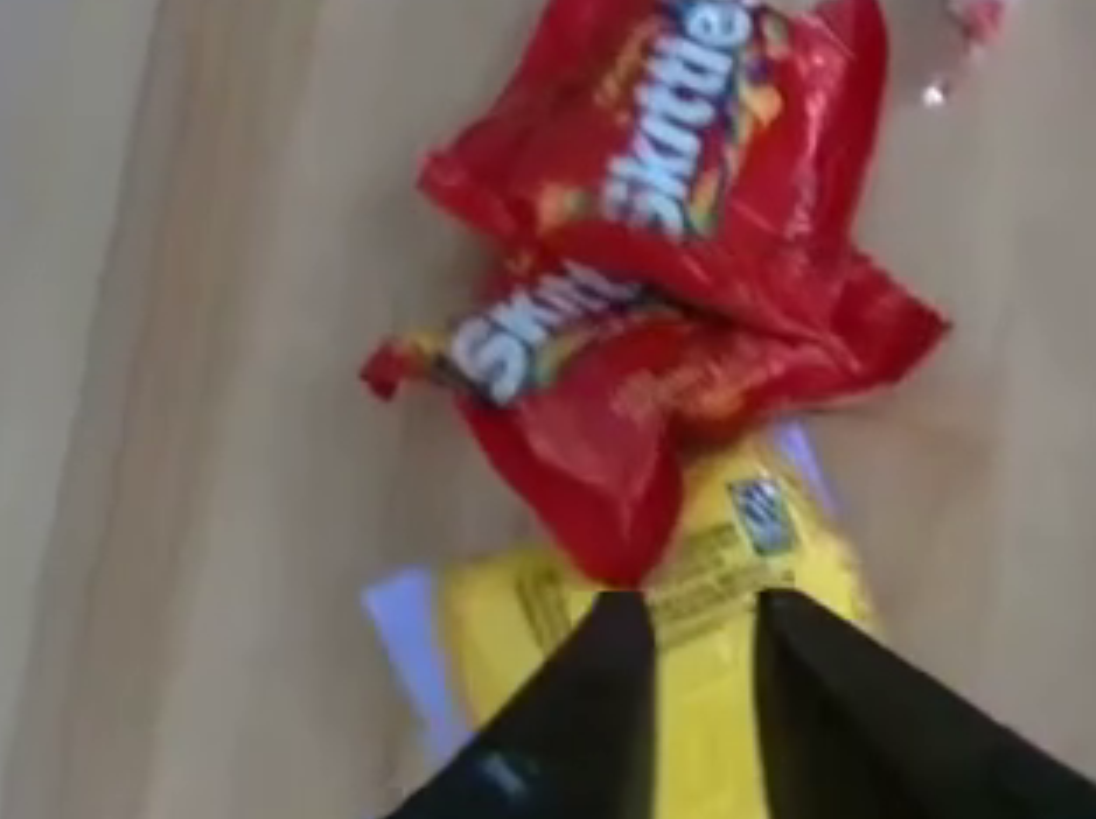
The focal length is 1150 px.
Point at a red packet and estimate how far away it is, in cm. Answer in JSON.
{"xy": [663, 155], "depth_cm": 18.4}
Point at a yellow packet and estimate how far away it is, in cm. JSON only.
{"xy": [754, 540], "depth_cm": 17.8}
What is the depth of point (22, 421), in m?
0.21
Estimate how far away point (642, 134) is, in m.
0.18
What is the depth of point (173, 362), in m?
0.21
